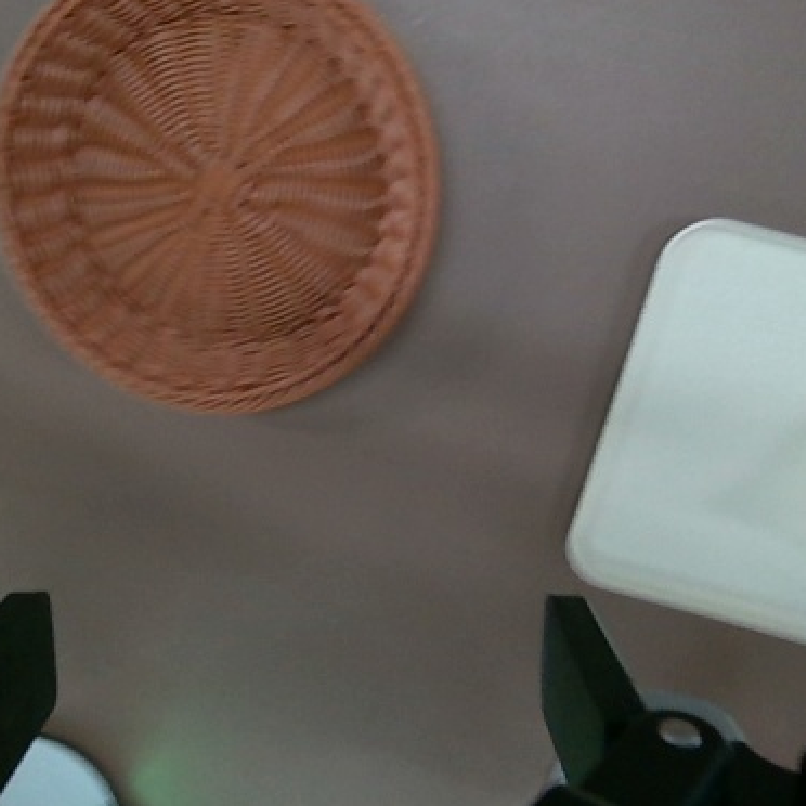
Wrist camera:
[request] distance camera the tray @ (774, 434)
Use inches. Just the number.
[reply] 22.2
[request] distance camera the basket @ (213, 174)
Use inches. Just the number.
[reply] 22.1
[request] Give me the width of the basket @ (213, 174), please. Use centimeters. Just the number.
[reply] 29.0
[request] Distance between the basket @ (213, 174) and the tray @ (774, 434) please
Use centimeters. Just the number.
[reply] 41.6
